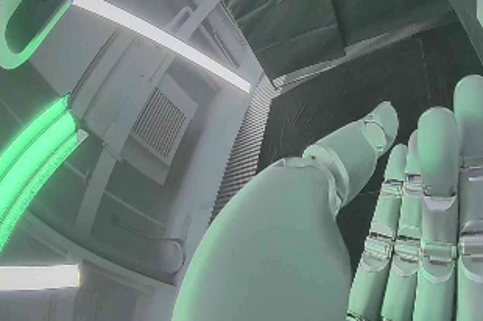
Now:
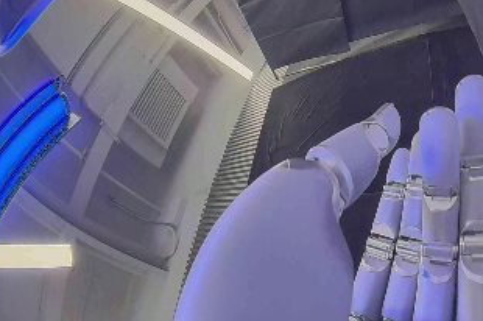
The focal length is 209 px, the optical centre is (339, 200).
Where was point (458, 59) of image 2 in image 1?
[452, 55]
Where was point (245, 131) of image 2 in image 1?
[246, 142]
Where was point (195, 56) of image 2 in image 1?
[193, 73]
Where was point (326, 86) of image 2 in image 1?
[324, 92]
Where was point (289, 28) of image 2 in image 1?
[284, 39]
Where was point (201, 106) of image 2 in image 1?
[201, 122]
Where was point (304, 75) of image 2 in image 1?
[302, 83]
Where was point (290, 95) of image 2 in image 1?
[289, 104]
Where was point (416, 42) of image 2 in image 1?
[410, 42]
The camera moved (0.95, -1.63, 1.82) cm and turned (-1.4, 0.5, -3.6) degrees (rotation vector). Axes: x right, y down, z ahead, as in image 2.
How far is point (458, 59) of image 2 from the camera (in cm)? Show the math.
Match in image 1: (452, 55)
Lens distortion: too large to triangulate
Depth ≈ 83.2 cm
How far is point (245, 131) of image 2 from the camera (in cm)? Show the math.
Match in image 1: (246, 142)
Lens distortion: too large to triangulate
Depth ≈ 135.9 cm
